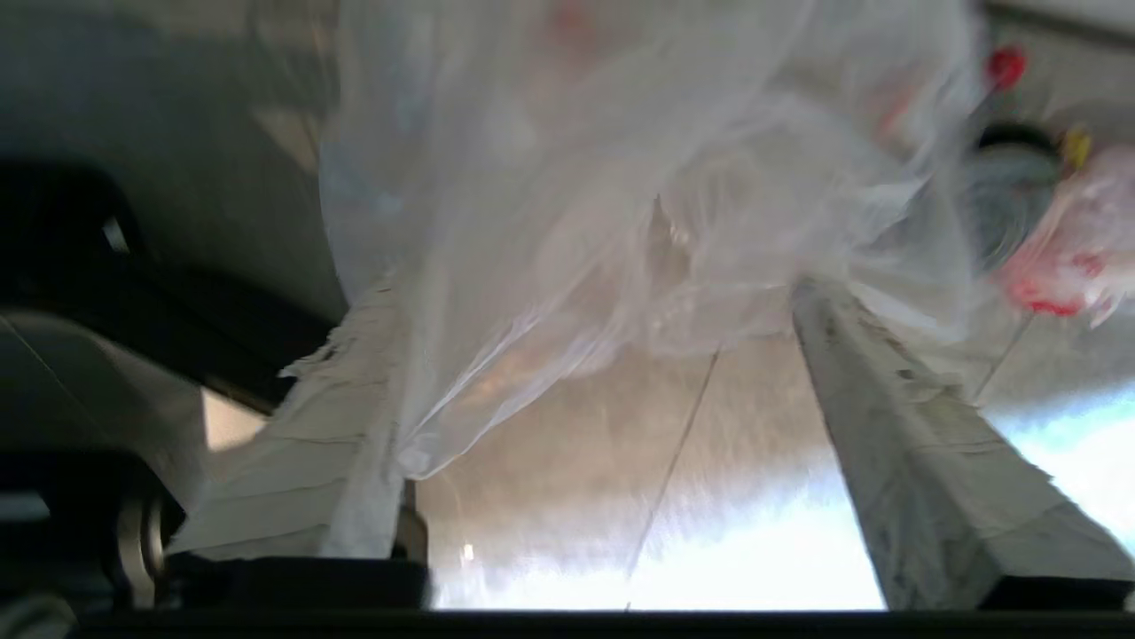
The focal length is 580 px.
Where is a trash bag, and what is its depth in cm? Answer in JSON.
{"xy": [605, 161], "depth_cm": 52.5}
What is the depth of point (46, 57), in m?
0.433
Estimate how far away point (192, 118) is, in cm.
46.8
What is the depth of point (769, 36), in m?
0.493
